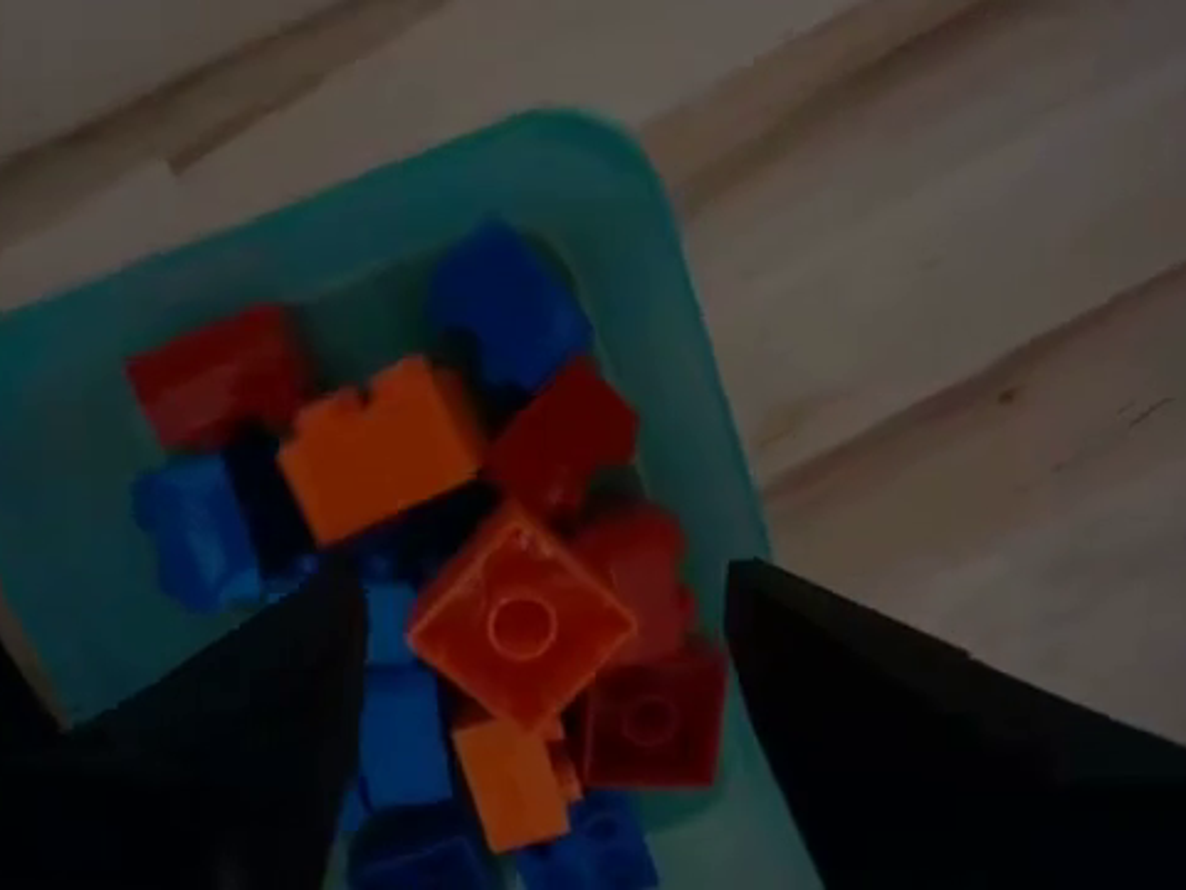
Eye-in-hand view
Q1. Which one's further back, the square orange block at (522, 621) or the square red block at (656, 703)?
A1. square red block

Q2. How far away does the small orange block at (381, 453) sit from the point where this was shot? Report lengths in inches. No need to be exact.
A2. 6

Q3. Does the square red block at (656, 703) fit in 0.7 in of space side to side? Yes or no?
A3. No

